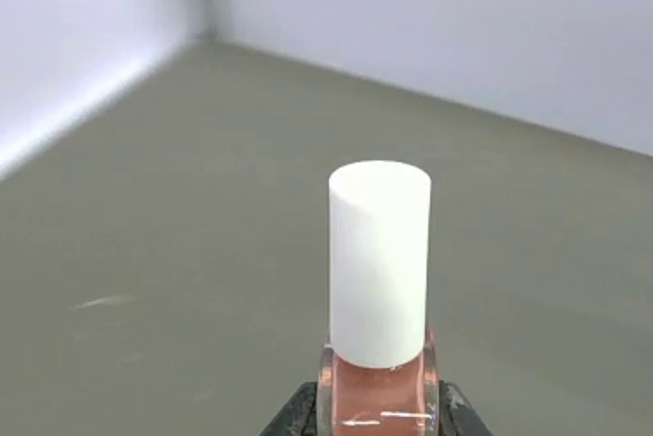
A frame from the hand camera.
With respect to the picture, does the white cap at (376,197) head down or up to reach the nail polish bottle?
down

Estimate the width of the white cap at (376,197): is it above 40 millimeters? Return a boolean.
false

